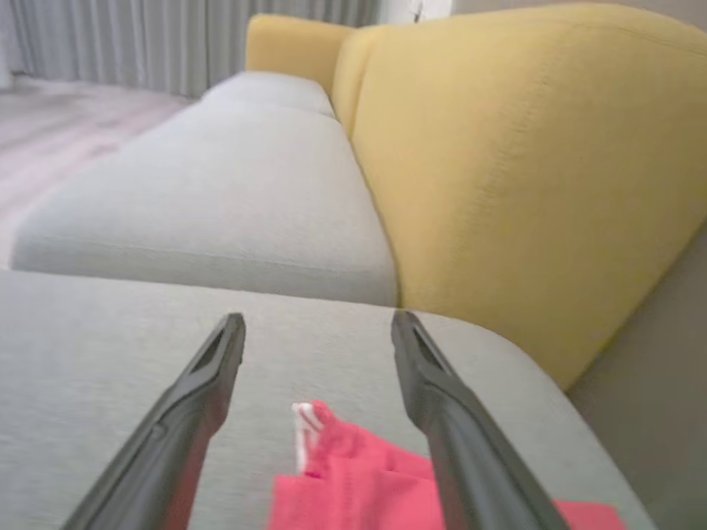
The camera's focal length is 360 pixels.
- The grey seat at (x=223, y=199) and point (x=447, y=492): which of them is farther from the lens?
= grey seat at (x=223, y=199)
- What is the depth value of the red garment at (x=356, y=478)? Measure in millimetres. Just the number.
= 168
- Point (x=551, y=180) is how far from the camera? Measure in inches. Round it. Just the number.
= 16
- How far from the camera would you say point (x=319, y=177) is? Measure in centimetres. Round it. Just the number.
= 73
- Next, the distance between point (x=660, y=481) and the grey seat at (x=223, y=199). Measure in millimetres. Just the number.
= 702
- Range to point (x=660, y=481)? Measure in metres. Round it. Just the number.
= 0.46
